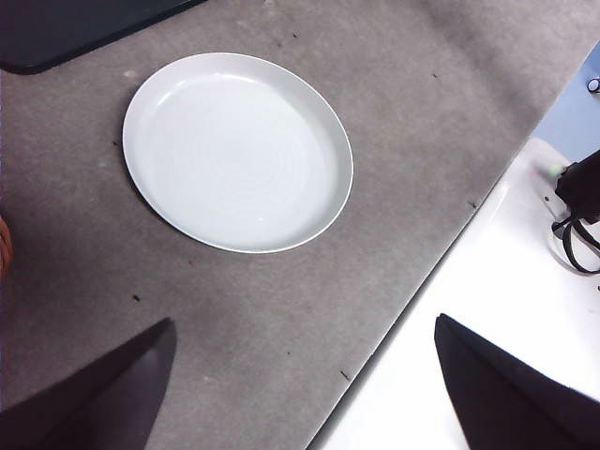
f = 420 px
[INFO] plate (x, y): (238, 149)
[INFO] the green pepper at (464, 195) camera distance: No green pepper in this image.
[INFO] est. distance pixel (386, 427) to pixel (155, 394): 0.250 m.
